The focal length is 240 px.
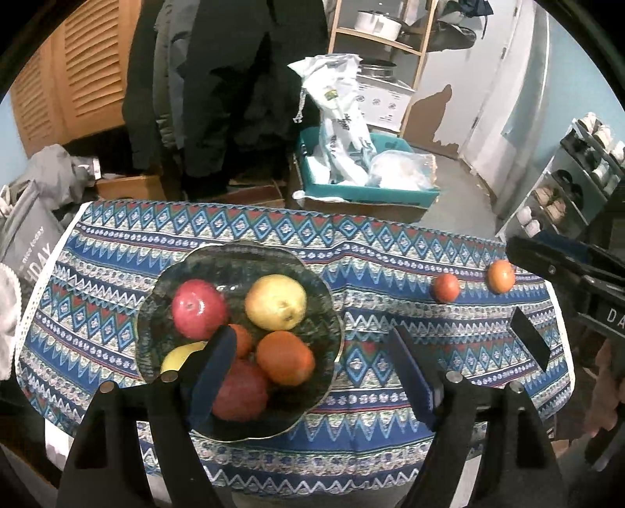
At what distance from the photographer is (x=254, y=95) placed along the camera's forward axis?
0.47 metres

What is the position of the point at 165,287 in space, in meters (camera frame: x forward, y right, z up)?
(0.273, -0.192, -0.031)

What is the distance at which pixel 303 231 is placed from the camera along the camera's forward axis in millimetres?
381

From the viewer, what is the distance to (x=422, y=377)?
0.07m

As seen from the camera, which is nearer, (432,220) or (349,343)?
(349,343)

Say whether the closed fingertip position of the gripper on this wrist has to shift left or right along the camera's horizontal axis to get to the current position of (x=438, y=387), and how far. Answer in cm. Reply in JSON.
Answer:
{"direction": "right", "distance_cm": 4.4}

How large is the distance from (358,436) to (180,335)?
249 millimetres

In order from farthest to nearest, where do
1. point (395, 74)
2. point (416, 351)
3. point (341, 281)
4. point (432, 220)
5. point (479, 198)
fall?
point (479, 198) > point (432, 220) > point (395, 74) > point (341, 281) > point (416, 351)

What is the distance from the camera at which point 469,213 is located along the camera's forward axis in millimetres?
1162

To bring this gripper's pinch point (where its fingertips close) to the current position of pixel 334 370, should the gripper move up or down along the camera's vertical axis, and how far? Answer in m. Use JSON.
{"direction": "down", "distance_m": 0.073}

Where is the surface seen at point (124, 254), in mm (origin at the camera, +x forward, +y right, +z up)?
(317, -316, 16)

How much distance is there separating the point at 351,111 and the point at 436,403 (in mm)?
671

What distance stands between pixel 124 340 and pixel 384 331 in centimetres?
36.1

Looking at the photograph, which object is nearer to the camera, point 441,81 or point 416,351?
point 416,351

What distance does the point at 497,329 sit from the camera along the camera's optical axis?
34.0 centimetres

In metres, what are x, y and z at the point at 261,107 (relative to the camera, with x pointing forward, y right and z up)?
(0.497, -0.124, 0.388)

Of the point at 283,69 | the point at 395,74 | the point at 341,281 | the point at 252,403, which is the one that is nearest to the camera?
the point at 252,403

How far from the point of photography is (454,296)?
32.7 cm

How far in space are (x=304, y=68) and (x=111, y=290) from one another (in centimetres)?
53.2

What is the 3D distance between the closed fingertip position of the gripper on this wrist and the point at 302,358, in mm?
115

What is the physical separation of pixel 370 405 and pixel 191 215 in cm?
38.4

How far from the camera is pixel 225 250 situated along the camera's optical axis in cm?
30.8

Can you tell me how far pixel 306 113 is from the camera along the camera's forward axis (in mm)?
527

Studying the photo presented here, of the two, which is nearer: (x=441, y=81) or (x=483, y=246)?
(x=483, y=246)

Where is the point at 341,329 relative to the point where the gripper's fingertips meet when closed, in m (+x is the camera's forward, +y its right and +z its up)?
(0.119, 0.034, -0.036)

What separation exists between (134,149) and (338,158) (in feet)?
1.77

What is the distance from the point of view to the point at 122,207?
349mm
